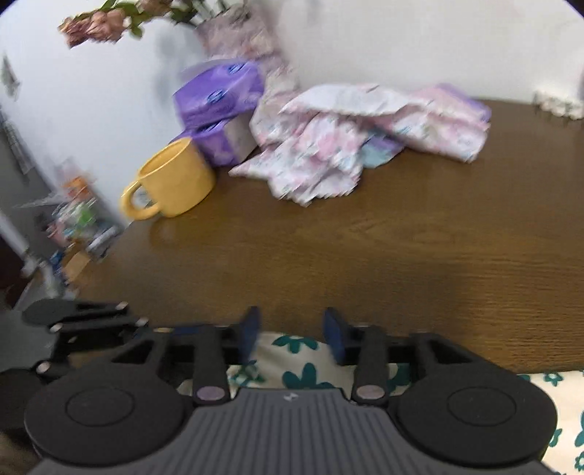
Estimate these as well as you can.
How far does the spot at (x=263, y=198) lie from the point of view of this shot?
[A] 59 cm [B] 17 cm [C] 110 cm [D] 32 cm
D
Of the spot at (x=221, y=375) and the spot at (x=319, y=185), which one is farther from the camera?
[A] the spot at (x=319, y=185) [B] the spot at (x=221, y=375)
A
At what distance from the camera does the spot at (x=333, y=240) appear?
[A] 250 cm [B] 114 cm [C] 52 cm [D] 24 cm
D
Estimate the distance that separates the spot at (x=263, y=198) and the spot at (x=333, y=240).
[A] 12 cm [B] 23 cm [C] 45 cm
A
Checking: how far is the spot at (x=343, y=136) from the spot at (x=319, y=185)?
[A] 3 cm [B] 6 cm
B
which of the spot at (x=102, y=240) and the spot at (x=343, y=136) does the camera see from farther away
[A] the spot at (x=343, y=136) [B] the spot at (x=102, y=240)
B
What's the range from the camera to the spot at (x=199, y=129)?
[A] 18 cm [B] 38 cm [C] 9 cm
B
